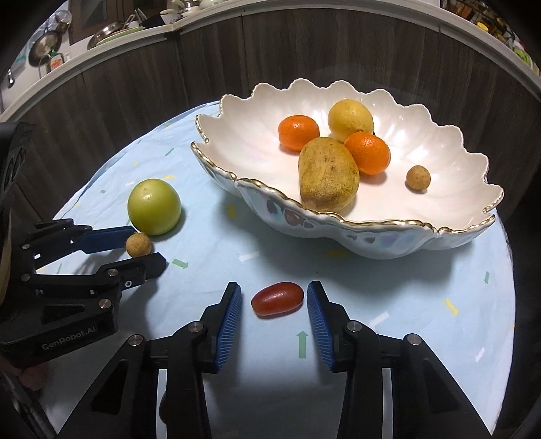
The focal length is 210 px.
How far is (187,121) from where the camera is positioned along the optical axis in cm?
31.7

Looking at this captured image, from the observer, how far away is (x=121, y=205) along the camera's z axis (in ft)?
0.61

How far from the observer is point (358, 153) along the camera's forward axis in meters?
0.16

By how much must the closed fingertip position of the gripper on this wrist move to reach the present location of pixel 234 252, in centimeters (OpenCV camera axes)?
(-2.9, -2.2, 1.8)

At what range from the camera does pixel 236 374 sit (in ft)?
0.31

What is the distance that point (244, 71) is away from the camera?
569 millimetres

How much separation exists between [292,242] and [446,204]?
0.15 m

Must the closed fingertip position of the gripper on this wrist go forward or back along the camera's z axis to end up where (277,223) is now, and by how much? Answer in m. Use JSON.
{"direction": "back", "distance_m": 0.022}

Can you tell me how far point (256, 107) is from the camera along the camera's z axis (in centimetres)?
21.9

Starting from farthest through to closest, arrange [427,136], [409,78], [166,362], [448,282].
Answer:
1. [409,78]
2. [427,136]
3. [448,282]
4. [166,362]

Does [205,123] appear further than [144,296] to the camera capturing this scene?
Yes

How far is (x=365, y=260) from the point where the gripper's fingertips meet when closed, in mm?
65

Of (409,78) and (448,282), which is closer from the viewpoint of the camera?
(448,282)

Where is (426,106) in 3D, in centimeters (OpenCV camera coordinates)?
(40.6, -33.4, 36.3)

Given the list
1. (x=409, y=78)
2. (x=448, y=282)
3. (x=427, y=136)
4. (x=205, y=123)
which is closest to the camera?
(x=448, y=282)

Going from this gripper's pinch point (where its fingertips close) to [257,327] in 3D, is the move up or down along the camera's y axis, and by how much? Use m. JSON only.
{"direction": "down", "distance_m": 0.019}

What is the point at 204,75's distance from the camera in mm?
646

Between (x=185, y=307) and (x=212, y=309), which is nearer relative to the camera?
(x=212, y=309)

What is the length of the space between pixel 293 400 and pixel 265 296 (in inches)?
2.47

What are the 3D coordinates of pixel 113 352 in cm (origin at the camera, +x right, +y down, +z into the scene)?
(-11.1, 8.4, 9.4)

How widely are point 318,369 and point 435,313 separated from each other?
0.290 ft

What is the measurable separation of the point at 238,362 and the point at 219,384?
1.8 cm

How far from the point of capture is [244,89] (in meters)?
0.63

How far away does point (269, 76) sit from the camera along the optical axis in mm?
551

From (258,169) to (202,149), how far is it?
0.08m

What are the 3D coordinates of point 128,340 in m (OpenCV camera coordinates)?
(-0.059, 0.044, 0.061)

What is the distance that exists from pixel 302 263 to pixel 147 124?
92.3 cm
